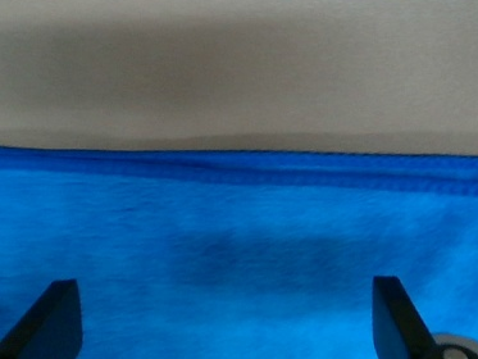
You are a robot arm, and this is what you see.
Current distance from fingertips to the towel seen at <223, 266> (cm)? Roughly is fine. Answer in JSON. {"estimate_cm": 2}
